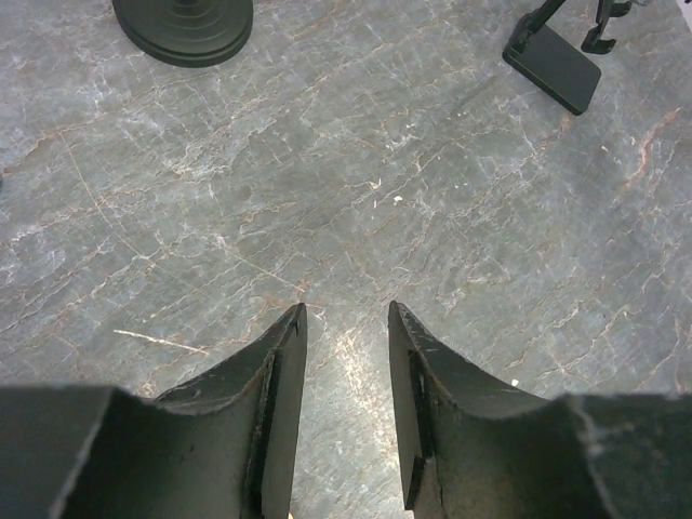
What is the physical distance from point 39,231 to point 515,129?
0.439 meters

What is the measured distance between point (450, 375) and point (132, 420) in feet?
0.207

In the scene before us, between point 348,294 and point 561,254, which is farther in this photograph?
point 561,254

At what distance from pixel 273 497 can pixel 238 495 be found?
0.022m

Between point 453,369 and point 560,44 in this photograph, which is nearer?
point 453,369

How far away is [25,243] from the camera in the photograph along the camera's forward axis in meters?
0.302

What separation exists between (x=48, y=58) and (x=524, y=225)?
0.441 meters

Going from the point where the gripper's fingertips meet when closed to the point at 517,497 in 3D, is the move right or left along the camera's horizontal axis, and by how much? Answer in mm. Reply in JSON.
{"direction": "right", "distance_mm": 18}

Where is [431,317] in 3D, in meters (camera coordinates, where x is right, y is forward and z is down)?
(0.072, 0.382, 0.051)

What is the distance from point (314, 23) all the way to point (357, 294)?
259 mm

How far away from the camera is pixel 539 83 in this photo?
1.507 ft

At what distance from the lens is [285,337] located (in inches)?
4.38

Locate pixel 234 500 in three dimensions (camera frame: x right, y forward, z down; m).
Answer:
(-0.019, 0.066, 0.038)

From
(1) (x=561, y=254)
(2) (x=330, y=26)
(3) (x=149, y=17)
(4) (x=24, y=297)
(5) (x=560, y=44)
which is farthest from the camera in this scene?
(5) (x=560, y=44)

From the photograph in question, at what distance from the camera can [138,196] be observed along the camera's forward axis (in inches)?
12.96

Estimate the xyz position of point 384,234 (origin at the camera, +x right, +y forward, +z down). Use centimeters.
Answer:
(2.9, 38.2, -2.4)

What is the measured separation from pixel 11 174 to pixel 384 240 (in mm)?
291

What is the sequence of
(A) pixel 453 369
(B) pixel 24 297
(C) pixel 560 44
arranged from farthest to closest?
(C) pixel 560 44 → (B) pixel 24 297 → (A) pixel 453 369

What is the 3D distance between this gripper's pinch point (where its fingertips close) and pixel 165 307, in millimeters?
223

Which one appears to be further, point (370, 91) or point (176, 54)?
point (370, 91)

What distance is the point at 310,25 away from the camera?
397 mm

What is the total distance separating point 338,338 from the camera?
0.355 meters

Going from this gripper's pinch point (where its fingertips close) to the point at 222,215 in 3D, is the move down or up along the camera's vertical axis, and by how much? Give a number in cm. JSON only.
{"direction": "up", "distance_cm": 5.5}

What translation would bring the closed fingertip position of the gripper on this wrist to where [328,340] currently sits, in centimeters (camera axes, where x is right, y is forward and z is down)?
(-1.8, 20.3, 4.7)

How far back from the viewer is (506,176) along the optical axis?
43.1cm

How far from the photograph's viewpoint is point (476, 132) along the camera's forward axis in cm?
43.0

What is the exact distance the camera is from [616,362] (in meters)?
0.432
